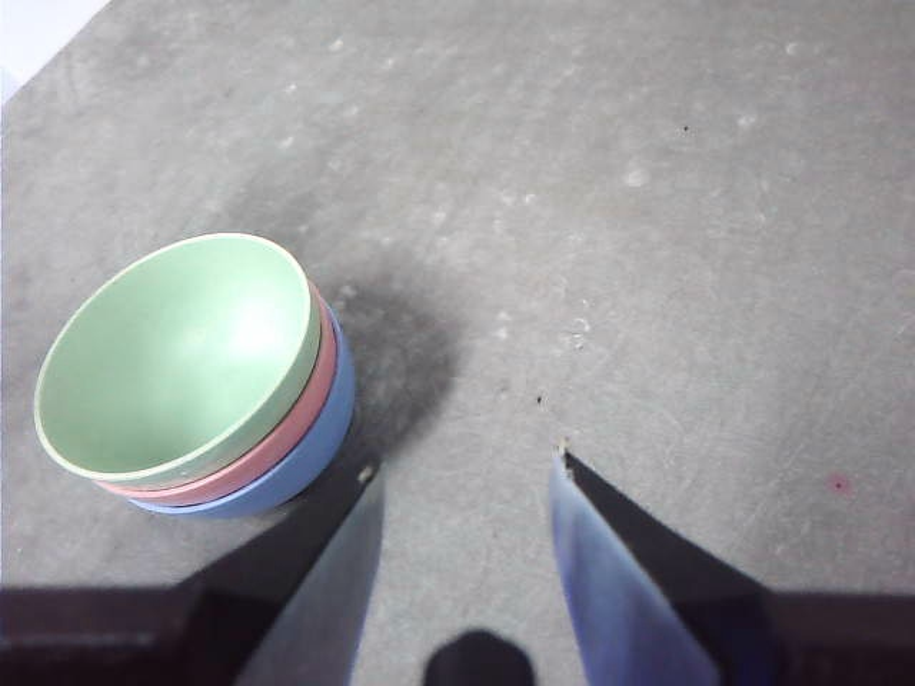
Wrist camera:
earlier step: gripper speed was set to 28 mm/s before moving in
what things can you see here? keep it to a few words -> three nested bowls and two gripper jaws
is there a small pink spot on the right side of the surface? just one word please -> yes
fingers to the red bowl at <288, 436> how far
I need it in inches. -> approx. 8.1 inches
Could you estimate how far the green bowl at <179, 359> is from the fingertips of the gripper in inches? -> approx. 12.7 inches
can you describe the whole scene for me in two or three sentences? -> a stack of three bowls sits on the left of a scuffed grey surface, with a pale green one on top, a pinkish red one under it and a blue one at the bottom. two dark gripper jaws reach in from the bottom edge with nothing between them. the rest of the surface is mostly empty.
find the forward offset of the blue bowl at <293, 479> from the fingertips along the approach axis
I need it in inches. -> approx. 6.8 inches
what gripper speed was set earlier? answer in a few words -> 28 mm/s
